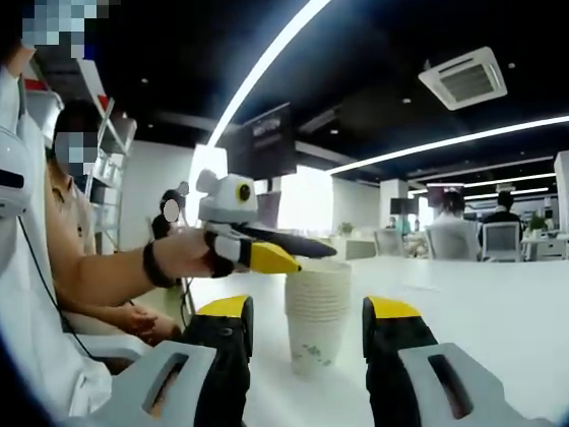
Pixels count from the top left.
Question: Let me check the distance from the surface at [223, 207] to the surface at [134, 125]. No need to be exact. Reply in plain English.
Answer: I get 3.7 metres.

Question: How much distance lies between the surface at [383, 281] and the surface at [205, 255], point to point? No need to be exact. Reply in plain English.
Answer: I get 0.6 metres.

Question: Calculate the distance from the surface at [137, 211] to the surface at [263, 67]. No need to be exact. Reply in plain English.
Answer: 4.0 metres

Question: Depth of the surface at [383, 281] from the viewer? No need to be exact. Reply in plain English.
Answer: It's 0.7 metres away.

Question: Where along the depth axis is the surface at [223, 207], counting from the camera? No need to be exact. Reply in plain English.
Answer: Looks like 0.3 metres.

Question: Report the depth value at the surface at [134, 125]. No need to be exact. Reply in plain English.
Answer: About 2.7 metres.

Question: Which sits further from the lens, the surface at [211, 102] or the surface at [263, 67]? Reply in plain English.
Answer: The surface at [211, 102].

